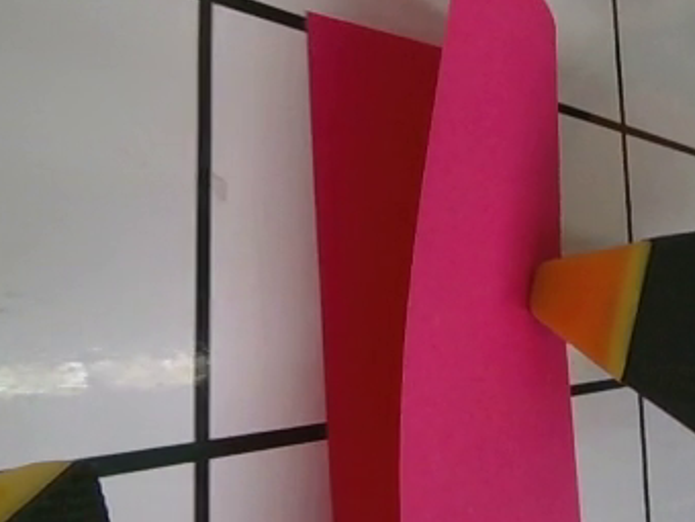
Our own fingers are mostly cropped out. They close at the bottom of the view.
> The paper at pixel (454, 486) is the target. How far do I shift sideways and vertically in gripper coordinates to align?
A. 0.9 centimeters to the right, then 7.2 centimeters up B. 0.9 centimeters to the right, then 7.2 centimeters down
B.
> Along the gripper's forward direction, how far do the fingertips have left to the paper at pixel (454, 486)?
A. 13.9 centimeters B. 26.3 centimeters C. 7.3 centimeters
C.
